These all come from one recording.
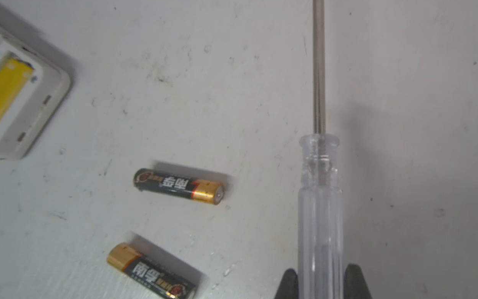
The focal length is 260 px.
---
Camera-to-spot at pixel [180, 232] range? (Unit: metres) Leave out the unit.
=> 0.140
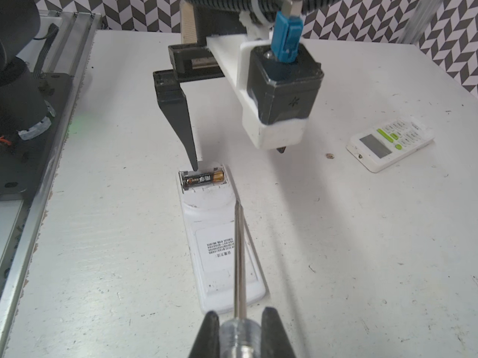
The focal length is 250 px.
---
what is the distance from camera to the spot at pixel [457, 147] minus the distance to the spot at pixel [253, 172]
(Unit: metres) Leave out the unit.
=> 0.102
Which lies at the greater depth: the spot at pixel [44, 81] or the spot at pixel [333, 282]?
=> spot at pixel [44, 81]
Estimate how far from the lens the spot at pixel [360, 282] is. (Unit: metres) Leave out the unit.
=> 0.235
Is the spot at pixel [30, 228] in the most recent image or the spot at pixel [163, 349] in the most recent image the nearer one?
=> spot at pixel [163, 349] in the most recent image
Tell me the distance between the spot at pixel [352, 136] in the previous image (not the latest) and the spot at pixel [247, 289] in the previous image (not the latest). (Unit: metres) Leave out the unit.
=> 0.083
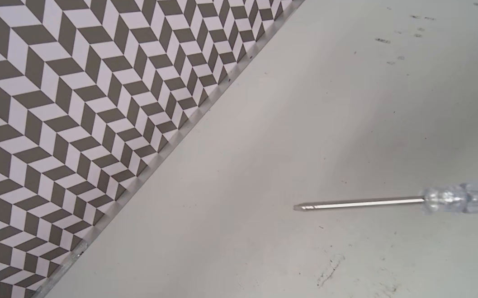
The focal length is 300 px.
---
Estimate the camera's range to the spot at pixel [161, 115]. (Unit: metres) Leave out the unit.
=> 0.470
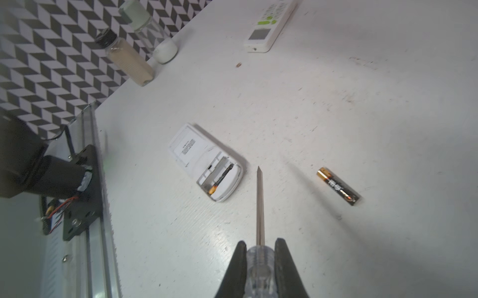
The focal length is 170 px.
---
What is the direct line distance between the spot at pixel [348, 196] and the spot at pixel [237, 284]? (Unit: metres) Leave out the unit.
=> 0.134
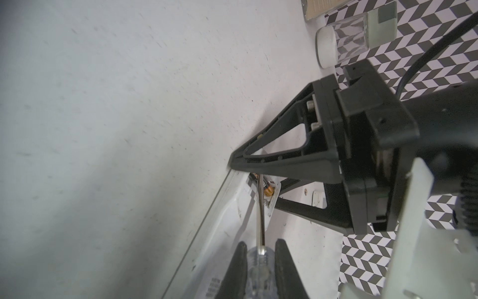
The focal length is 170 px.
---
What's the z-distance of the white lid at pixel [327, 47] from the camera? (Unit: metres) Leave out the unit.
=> 0.307
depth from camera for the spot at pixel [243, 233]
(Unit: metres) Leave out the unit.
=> 0.122
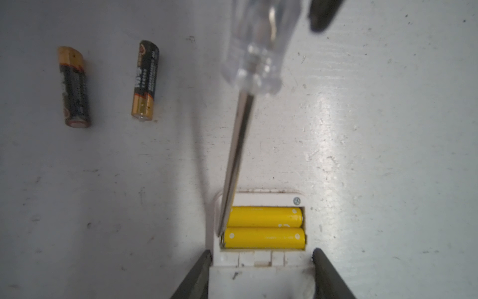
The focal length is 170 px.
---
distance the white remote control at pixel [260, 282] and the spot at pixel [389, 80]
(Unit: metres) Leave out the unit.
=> 0.142
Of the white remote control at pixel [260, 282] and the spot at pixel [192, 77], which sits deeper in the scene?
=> spot at pixel [192, 77]
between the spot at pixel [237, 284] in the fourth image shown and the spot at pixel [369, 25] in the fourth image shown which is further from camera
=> spot at pixel [369, 25] in the fourth image shown
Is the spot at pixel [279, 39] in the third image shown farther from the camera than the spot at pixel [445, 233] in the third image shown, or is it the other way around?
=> spot at pixel [279, 39] in the third image shown
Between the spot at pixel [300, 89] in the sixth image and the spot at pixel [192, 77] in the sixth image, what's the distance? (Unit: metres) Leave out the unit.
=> 0.069
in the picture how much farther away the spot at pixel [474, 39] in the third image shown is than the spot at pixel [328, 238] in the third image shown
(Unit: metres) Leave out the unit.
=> 0.082
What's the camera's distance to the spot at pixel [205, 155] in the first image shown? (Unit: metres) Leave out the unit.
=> 0.142
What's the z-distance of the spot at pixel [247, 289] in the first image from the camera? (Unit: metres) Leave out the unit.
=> 0.123
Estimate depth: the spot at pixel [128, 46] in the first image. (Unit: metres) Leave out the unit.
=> 0.171
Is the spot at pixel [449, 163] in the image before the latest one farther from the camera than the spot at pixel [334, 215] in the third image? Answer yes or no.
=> no
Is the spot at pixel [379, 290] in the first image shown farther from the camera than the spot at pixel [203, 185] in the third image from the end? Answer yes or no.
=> no
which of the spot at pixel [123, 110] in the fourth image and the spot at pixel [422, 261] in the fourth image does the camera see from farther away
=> spot at pixel [123, 110] in the fourth image
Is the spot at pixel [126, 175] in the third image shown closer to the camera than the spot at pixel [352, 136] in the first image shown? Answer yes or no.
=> no
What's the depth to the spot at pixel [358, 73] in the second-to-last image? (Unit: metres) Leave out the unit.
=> 0.089
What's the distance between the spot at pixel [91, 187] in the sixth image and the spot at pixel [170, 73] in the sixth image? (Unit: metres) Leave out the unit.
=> 0.079
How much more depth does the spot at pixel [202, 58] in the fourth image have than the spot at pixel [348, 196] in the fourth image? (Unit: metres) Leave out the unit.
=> 0.219
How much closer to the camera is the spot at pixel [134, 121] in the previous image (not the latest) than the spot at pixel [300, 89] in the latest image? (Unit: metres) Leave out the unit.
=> 0.030
